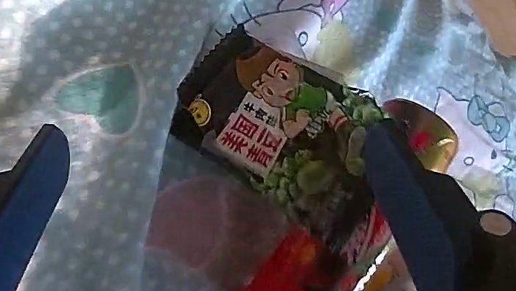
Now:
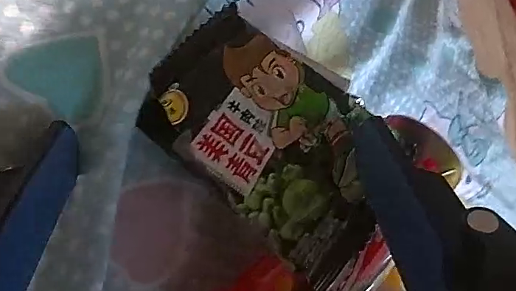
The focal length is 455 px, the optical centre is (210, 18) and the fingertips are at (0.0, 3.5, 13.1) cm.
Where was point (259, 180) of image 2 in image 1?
[275, 164]
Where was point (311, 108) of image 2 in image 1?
[312, 101]
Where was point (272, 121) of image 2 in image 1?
[281, 115]
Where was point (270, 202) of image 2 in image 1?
[286, 181]
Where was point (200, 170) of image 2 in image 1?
[227, 163]
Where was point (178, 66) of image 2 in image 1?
[199, 80]
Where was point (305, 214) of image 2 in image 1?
[316, 188]
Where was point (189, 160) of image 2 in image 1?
[217, 155]
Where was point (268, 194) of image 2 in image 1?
[284, 175]
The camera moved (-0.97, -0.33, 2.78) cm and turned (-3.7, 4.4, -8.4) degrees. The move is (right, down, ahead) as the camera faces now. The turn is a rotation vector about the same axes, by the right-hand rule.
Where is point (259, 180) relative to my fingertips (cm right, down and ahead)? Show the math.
In image 1: (275, 164)
Lens distortion: small
With the camera's turn undone = (275, 164) rotated by (3.7, -4.4, 8.4) degrees = (220, 137)
Disparity in y = 137 - 180 = -43 px
Pixels from centre = 137 - 18 = 119 px
Depth = (focal length × move down - pixels from centre × move ahead) / disparity = (455 × (-0.33) - 119 × 2.78) / (-43) = (-150.15 - 330.82) / (-43) = -480.97 / (-43) = 11.2 cm
Right of the camera ≈ 1.3 cm
Down from the camera ≈ 4.2 cm
Offset = (right, down, depth) - fingertips = (1.3, 4.2, 11.2) - (0.0, 3.5, 13.1) = (1.3, 0.7, -1.9) cm
Between the fingers? yes
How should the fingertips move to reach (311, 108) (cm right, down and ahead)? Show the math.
In image 1: (312, 101)
Lens distortion: small
With the camera's turn undone = (312, 101) rotated by (3.7, -4.4, 8.4) degrees = (264, 81)
Disparity in x = 264 - 311 = -47 px
Pixels from centre = 264 - 210 = 54 px
Depth = (focal length × move right - pixels from centre × move ahead) / disparity = (455 × (-0.97) - 54 × 2.78) / (-47) = (-441.35 - 150.12) / (-47) = -591.47 / (-47) = 12.6 cm
Right of the camera = (x - centre x) × depth / focal length = (311 - 210) × 12.6 / 455 = 2.8 cm
Down from the camera = (y - centre y) × depth / focal length = (108 - 18) × 12.6 / 455 = 2.5 cm
Offset = (right, down, depth) - fingertips = (2.8, 2.5, 12.6) - (0.0, 3.5, 13.1) = (2.8, -1.0, -0.5) cm
Between the fingers? maybe
